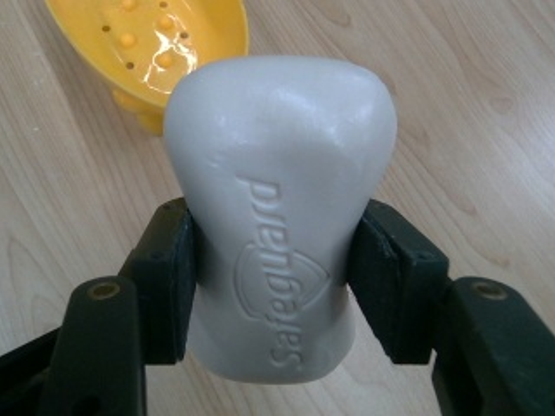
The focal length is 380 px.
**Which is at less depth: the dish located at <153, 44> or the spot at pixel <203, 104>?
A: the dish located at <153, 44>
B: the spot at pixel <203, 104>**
B: the spot at pixel <203, 104>

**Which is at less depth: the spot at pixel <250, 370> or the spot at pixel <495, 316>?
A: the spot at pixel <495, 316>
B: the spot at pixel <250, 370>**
A: the spot at pixel <495, 316>

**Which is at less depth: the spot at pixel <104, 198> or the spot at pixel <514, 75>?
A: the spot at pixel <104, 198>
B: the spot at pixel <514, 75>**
A: the spot at pixel <104, 198>

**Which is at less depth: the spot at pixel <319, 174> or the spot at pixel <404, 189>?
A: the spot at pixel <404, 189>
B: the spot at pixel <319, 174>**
B: the spot at pixel <319, 174>

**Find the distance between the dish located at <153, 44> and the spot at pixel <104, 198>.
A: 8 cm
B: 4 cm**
A: 8 cm

